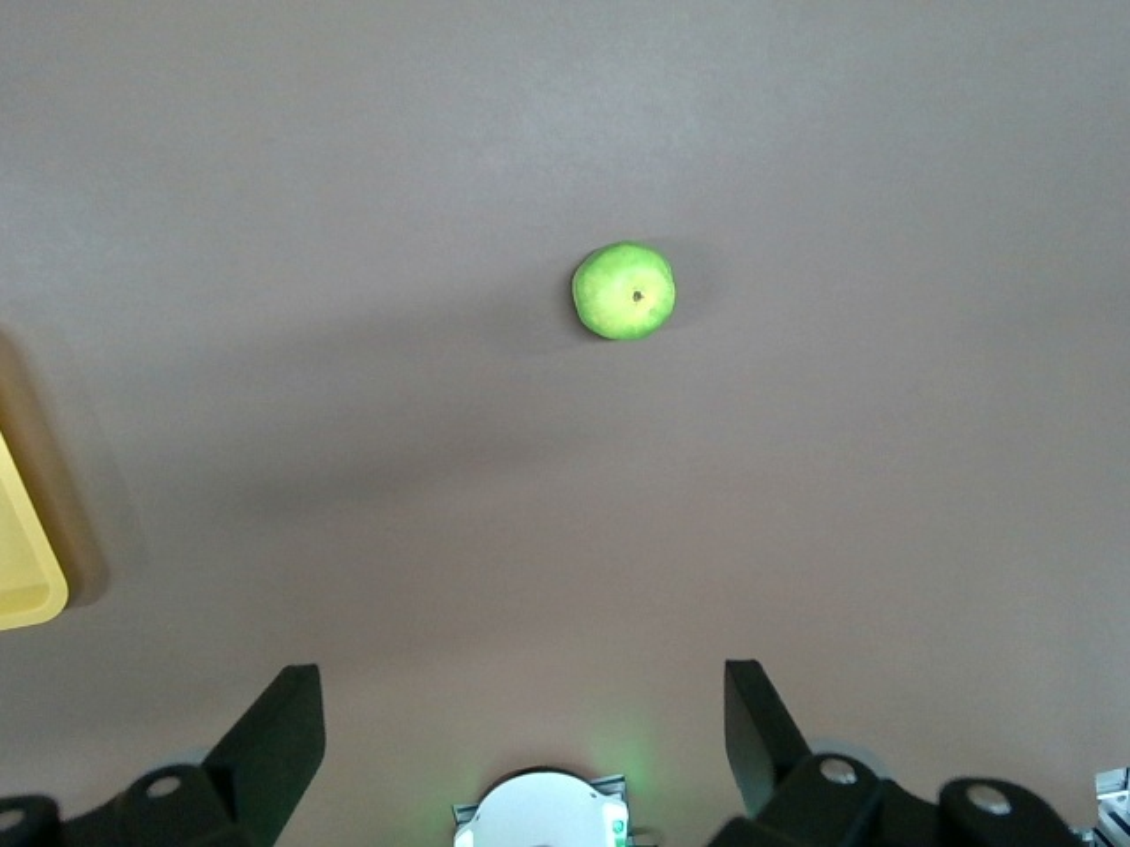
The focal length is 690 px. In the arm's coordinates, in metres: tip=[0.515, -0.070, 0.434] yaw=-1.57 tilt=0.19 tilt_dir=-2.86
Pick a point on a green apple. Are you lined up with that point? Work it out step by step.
Green apple: at (625, 281)
Going straight down, the gripper lands at: (524, 347)
Error right in the picture ~ 0.077 m
Error up in the picture ~ 0.059 m
Picture right, in the arm's axes = (cos(yaw), sin(yaw)) = (cos(-1.57), sin(-1.57)) = (0.001, -1.000)
Picture up, in the arm's axes = (-sin(yaw), cos(yaw)) = (1.000, 0.001)
Move = error right * picture right + error up * picture up = 0.077 * (0.001, -1.000) + 0.059 * (1.000, 0.001) = (0.059, -0.077) m
Goal = tip + move = (0.515, -0.070) + (0.059, -0.077) = (0.574, -0.147) m
Distance to move = sqrt(0.059**2 + (-0.077)**2) = 0.097 m
Lined up (within 0.02 m)? 0.097 >= 0.02, so no
